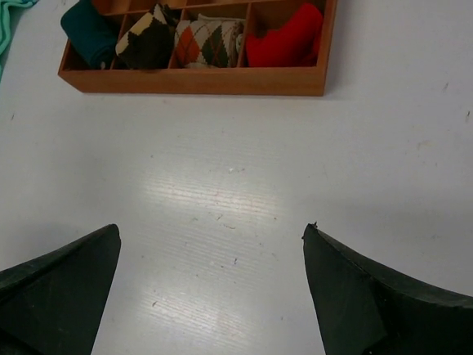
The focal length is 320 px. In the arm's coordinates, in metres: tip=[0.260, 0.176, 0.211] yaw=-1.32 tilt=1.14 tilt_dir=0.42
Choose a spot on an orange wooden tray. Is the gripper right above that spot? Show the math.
Orange wooden tray: pixel (262, 15)
Where the gripper would land: (284, 255)
Error right in the image ≈ -0.008 m
Error up in the image ≈ 0.272 m
Image right, in the arm's axes = (cos(yaw), sin(yaw)) = (cos(-1.32), sin(-1.32)) = (0.248, -0.969)
Image up, in the arm's axes = (-sin(yaw), cos(yaw)) = (0.969, 0.248)
Move = error right * image right + error up * image up = -0.008 * (0.248, -0.969) + 0.272 * (0.969, 0.248) = (0.262, 0.075) m
Target = tip + move = (0.260, 0.176) + (0.262, 0.075) = (0.522, 0.251) m
Distance to move = sqrt(0.262^2 + 0.075^2) = 0.273 m
Lined up (within 0.02 m)? 0.273 >= 0.02, so no
